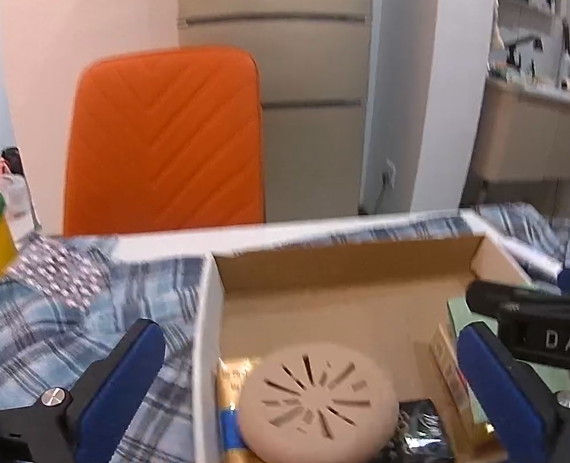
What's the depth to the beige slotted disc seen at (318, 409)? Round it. approx. 16 centimetres
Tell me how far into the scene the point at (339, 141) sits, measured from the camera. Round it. approx. 99 centimetres
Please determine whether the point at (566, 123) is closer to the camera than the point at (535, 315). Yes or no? no
